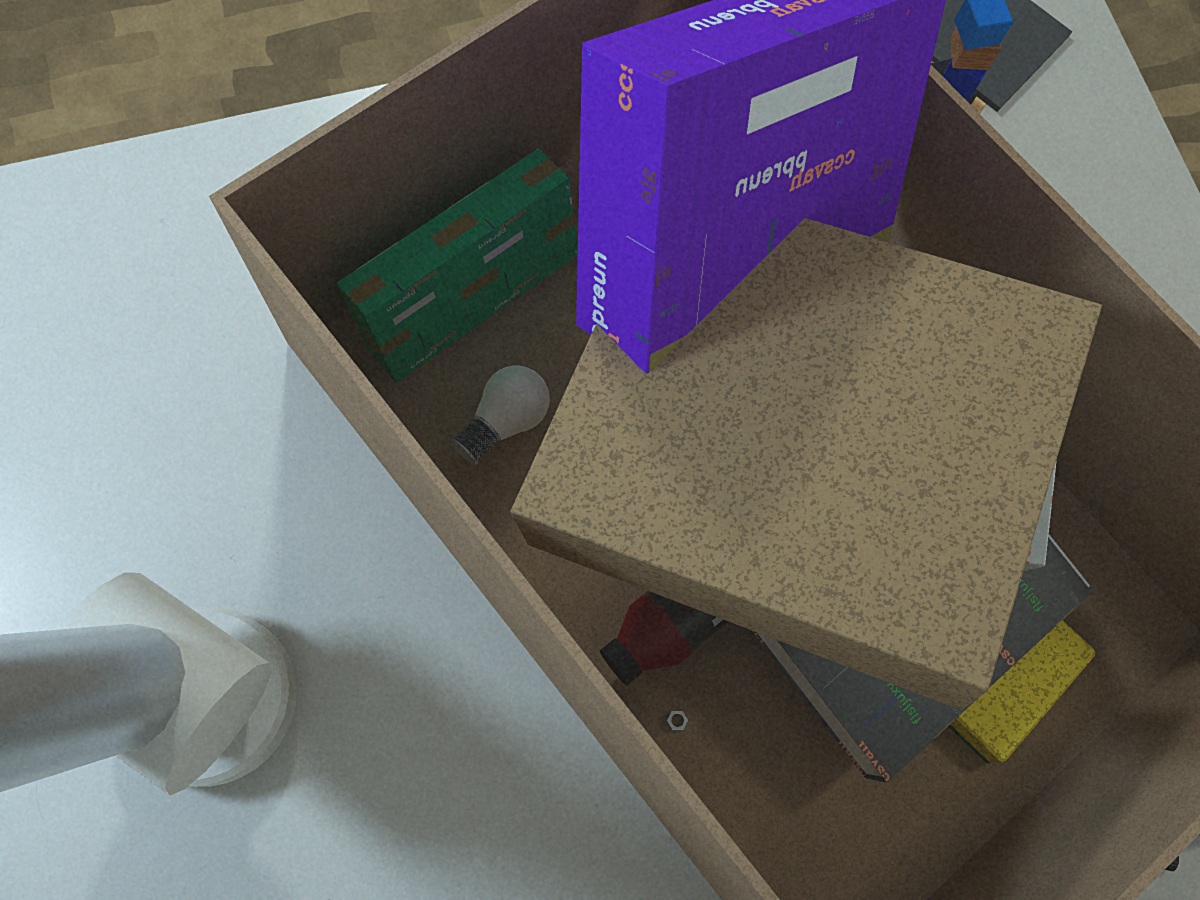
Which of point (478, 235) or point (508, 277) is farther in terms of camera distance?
point (508, 277)

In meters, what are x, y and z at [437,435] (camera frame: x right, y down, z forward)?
(-0.120, -0.011, 0.832)

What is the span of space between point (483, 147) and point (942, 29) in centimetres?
43.7

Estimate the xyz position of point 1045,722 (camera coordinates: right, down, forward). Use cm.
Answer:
(31.7, 19.4, 79.7)

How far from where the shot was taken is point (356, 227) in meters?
0.765

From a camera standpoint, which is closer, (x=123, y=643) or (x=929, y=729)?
(x=123, y=643)

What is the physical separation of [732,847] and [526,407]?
1.157ft

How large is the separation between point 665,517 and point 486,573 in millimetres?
140

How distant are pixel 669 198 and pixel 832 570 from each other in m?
0.205

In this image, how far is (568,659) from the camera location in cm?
59.9

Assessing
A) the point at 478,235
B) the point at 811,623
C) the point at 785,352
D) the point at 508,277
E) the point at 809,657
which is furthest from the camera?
the point at 508,277

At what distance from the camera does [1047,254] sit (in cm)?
70.6

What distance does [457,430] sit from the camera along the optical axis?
834 mm

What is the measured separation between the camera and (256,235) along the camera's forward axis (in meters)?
0.692

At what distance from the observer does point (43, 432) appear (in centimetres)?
81.7

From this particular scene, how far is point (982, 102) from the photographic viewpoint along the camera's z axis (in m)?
0.918

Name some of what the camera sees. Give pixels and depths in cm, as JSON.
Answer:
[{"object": "bulb", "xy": [504, 411], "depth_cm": 79.6}]

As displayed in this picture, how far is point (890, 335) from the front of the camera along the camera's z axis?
619mm
